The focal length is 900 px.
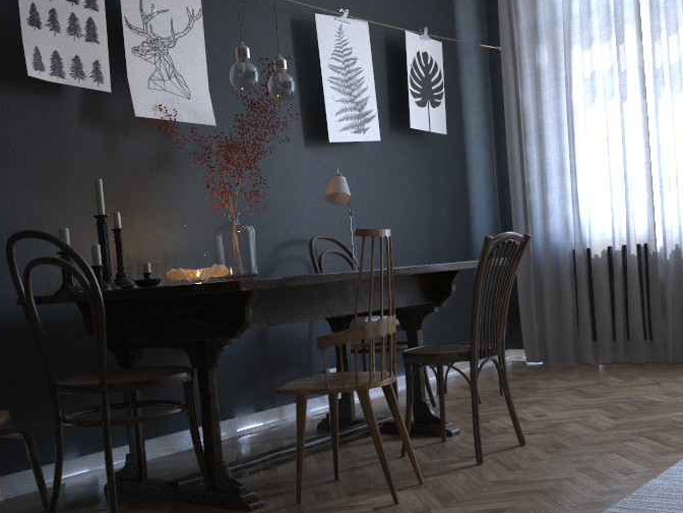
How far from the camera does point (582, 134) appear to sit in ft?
19.1

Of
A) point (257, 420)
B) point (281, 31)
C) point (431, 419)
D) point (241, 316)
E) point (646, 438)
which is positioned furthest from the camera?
point (281, 31)

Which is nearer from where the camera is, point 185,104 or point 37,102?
point 37,102

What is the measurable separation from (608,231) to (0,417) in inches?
159

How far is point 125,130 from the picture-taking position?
12.6 ft

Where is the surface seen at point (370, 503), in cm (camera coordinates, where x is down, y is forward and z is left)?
(77, 276, -9)

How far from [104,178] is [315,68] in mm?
1567

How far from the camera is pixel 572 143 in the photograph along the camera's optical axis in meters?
5.81

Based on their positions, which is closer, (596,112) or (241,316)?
(241,316)

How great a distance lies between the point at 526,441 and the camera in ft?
11.5

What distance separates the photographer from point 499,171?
6.34 metres

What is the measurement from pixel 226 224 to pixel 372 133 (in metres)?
1.21

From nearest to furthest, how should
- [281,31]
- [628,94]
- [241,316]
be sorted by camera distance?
[241,316] < [281,31] < [628,94]

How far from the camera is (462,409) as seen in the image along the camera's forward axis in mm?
4388

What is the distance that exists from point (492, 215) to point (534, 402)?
2.11 m

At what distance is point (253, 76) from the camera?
3.41m

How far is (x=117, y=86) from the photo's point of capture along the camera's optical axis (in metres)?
3.82

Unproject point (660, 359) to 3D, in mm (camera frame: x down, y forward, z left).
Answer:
(634, 5513, -1955)

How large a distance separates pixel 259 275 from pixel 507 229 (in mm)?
2481

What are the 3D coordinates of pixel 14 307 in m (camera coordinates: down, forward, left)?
(0.19, 3.35, 1.22)

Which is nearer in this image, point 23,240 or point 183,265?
point 23,240

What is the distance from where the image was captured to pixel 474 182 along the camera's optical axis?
611cm

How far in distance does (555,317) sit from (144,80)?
130 inches
